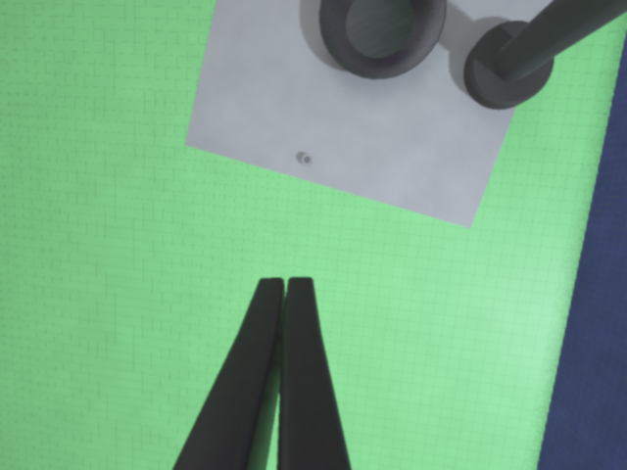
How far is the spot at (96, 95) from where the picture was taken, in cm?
Its depth is about 39.7 centimetres.
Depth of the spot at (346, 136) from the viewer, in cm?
36.9 centimetres or so.
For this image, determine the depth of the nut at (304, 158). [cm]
Depth: 37.2 centimetres.
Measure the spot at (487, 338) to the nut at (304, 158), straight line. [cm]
Roughly 33.8 centimetres in a straight line.
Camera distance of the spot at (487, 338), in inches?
Close to 15.0 inches.
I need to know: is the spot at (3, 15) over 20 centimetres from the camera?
yes
